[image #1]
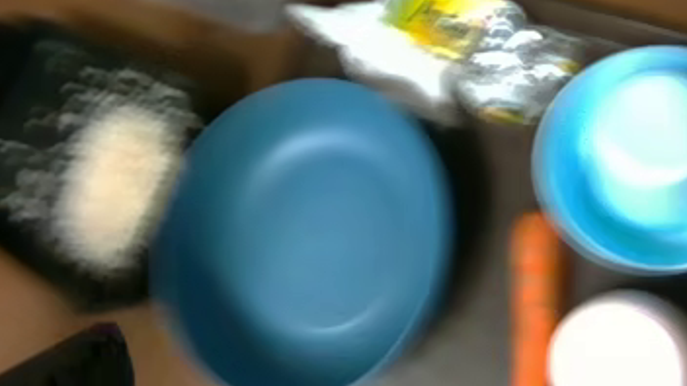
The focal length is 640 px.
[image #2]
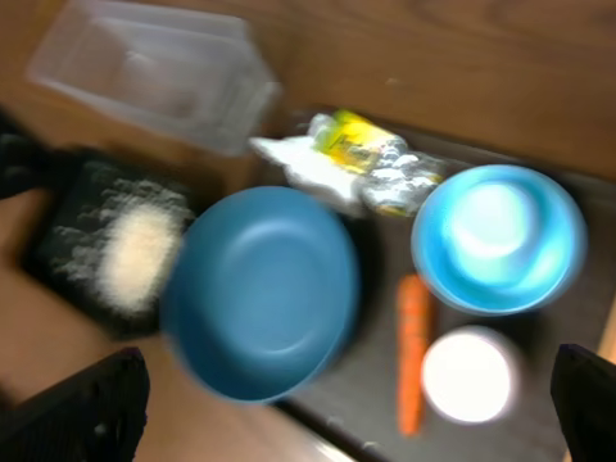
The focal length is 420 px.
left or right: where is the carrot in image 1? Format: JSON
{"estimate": "right"}
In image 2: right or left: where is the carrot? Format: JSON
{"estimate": "right"}
